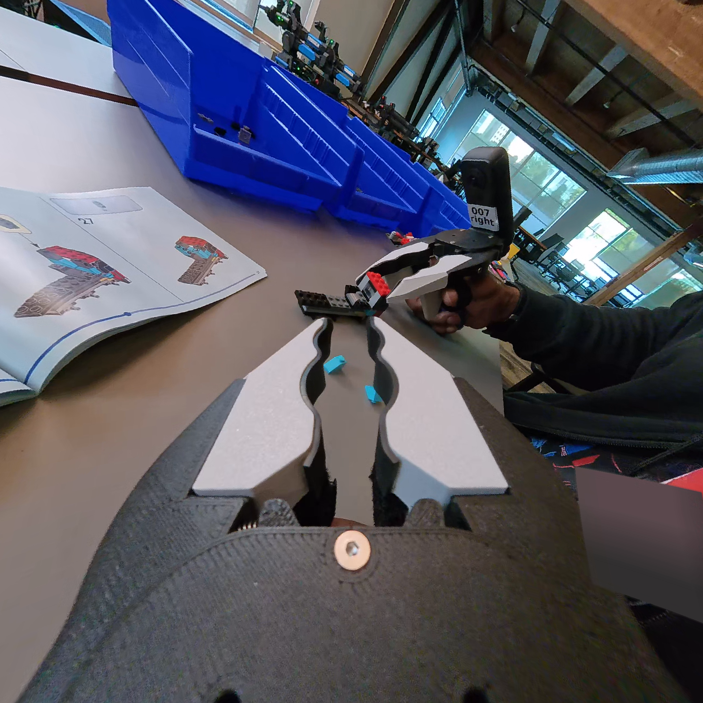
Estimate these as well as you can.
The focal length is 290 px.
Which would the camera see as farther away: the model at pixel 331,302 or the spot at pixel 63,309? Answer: the model at pixel 331,302
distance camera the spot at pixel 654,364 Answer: 319 millimetres
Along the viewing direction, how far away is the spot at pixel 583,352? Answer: 391 millimetres
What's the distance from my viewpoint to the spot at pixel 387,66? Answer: 4989 millimetres
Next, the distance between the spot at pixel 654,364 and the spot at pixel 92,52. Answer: 796 millimetres
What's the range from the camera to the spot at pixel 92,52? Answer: 396 millimetres
